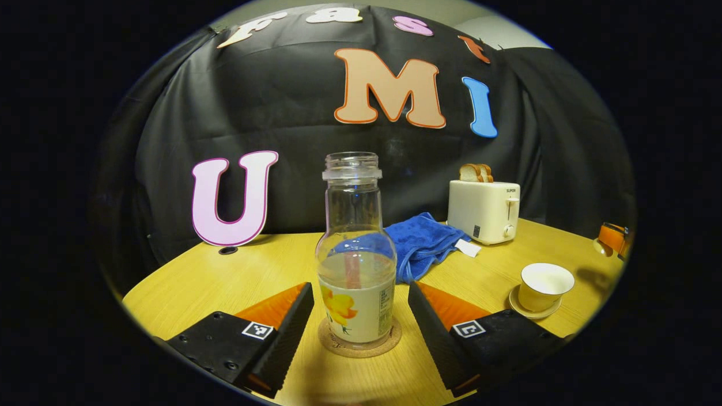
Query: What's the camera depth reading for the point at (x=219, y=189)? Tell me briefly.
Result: Somewhere near 19.2 inches.
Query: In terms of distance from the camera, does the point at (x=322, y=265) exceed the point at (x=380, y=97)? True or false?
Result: False.
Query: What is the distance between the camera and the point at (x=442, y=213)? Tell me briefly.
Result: 26.1 inches, roughly.
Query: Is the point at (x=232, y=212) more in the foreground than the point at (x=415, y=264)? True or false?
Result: False.
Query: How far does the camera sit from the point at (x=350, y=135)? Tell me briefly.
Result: The point at (x=350, y=135) sits about 20.7 inches away.
